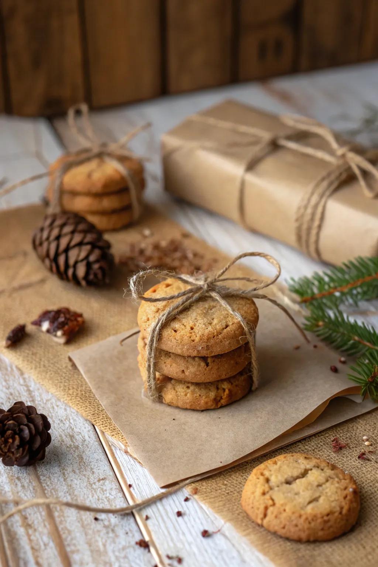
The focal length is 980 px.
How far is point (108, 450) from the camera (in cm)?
48.4
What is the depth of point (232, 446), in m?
0.472
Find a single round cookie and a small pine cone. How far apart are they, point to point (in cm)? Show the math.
Single round cookie: pixel (196, 322), depth ≈ 48.3 cm
Small pine cone: pixel (74, 249), depth ≈ 58.8 cm
Difference in the image plane ≈ 8.3 cm
Depth difference = 58.8 − 48.3 = 10.5 cm
Straight-line distance = √(difference in the image plane² + depth difference²) = √(8.3² + 10.5²) = 13.4 cm
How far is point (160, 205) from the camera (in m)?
0.715
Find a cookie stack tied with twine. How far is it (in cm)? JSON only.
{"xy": [199, 336], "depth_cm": 47.7}
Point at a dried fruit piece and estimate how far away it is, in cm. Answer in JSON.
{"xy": [60, 323], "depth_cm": 55.7}
